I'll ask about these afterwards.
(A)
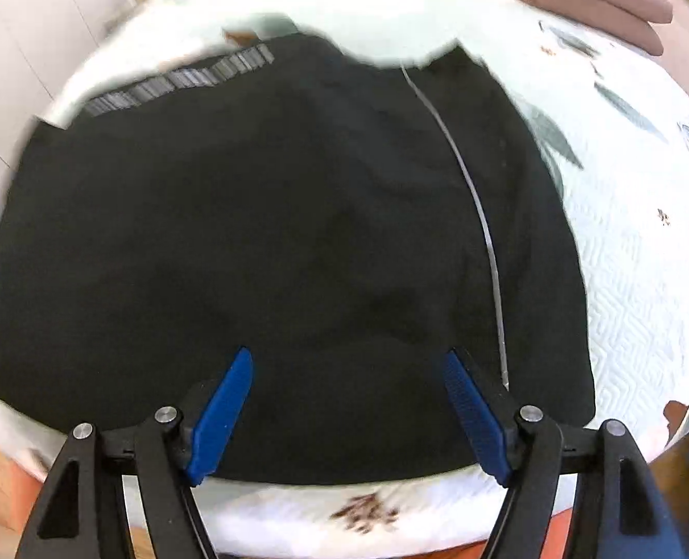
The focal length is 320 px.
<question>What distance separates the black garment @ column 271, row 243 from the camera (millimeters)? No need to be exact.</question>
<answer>~151 mm.</answer>
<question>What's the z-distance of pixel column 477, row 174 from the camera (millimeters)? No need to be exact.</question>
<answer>~170 mm.</answer>
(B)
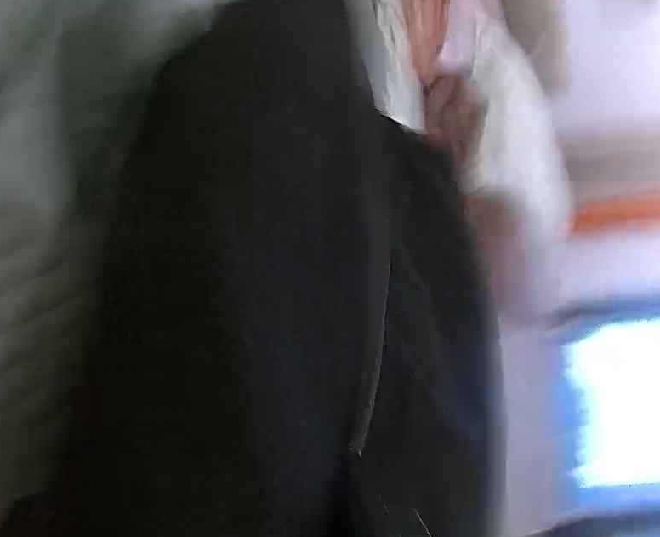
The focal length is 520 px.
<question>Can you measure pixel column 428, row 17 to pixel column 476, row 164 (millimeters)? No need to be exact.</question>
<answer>~611 mm.</answer>
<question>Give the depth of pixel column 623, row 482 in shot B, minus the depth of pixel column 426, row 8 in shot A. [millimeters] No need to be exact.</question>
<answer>1680 mm.</answer>
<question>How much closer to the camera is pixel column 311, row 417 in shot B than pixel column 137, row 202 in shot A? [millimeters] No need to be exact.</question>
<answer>54 mm.</answer>
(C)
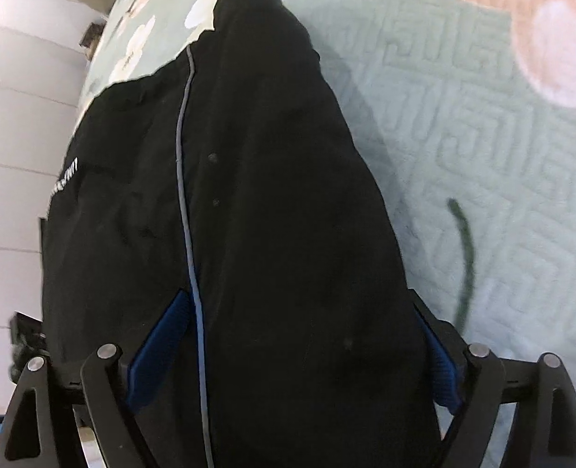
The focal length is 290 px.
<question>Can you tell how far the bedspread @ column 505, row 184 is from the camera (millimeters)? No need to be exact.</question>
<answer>~89 mm.</answer>
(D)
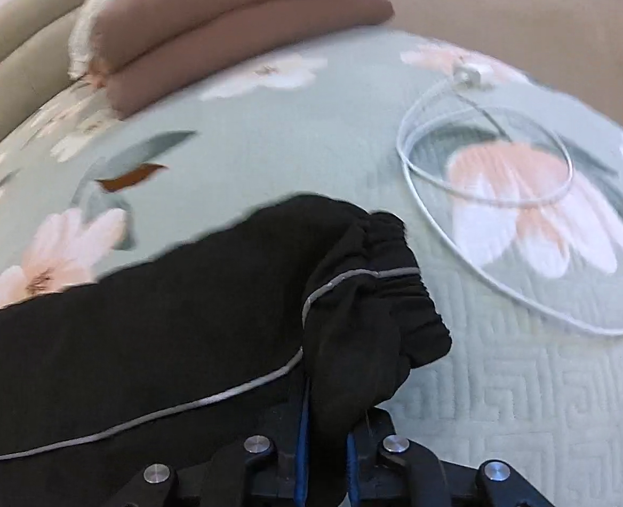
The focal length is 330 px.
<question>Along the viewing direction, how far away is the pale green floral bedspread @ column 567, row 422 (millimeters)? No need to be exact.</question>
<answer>~110 mm.</answer>
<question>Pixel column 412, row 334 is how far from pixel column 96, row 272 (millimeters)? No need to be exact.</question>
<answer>~240 mm.</answer>
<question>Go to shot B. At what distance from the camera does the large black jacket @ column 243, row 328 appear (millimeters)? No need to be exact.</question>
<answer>~97 mm.</answer>
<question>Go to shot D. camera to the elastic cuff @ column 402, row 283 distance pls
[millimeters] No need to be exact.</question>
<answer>~120 mm.</answer>
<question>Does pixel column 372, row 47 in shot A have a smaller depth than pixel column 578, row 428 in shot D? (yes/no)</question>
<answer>No.</answer>
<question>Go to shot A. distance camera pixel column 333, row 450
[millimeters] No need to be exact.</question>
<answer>~127 mm.</answer>
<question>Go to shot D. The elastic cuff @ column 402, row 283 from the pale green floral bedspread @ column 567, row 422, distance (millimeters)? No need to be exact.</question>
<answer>~119 mm.</answer>
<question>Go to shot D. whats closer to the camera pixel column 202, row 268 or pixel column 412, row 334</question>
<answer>Pixel column 412, row 334.</answer>
